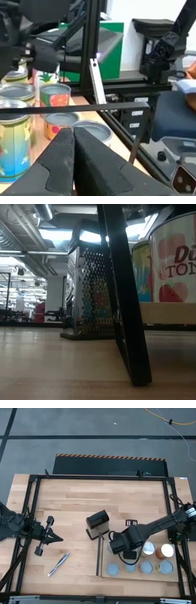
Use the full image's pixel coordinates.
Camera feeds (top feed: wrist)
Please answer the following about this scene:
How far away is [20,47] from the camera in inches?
12.62

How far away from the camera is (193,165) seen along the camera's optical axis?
1.436ft

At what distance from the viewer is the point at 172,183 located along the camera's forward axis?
450 mm

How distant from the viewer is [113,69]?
3.092 meters

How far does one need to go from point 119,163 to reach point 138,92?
0.787 m

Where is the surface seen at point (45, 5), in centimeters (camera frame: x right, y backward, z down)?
(-5.9, -29.8, -10.5)

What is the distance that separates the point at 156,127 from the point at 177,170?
2.811ft

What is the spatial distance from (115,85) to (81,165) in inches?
30.03

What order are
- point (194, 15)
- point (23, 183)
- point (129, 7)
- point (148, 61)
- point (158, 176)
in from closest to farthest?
point (23, 183) < point (158, 176) < point (194, 15) < point (148, 61) < point (129, 7)

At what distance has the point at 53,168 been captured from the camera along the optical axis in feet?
0.227

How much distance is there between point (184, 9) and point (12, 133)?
64.8 cm

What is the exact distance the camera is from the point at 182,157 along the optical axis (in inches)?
59.10

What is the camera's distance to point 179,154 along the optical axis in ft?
4.423

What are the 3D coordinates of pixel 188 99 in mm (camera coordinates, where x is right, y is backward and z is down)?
(449, -1487, 5)

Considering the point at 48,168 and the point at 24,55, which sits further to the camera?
the point at 24,55

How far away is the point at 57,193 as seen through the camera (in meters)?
0.055

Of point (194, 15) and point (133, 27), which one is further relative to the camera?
point (133, 27)

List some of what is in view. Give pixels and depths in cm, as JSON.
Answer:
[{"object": "cans", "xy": [6, 142], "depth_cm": 33.9}]
